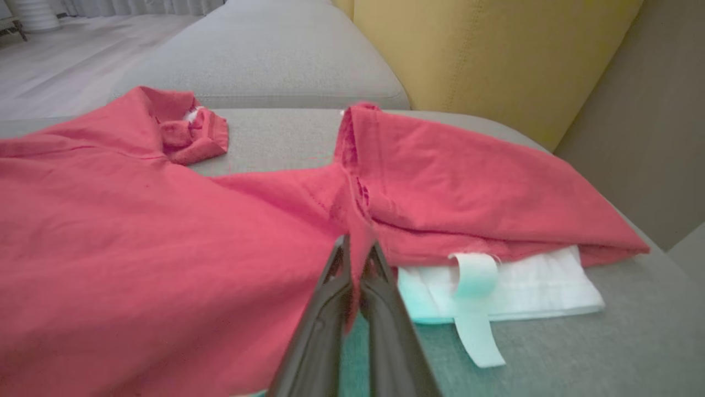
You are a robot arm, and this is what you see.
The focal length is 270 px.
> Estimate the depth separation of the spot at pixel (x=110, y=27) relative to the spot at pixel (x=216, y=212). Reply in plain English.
Subtracting the depth of the spot at pixel (x=216, y=212) from that of the spot at pixel (x=110, y=27) gives 199.1 cm.
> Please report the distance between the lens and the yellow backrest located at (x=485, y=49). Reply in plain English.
Seen from the camera, the yellow backrest located at (x=485, y=49) lies at a depth of 41.4 cm.
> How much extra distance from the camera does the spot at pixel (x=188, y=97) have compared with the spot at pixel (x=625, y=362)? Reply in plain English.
Depth-wise, the spot at pixel (x=188, y=97) exceeds the spot at pixel (x=625, y=362) by 13.7 cm.
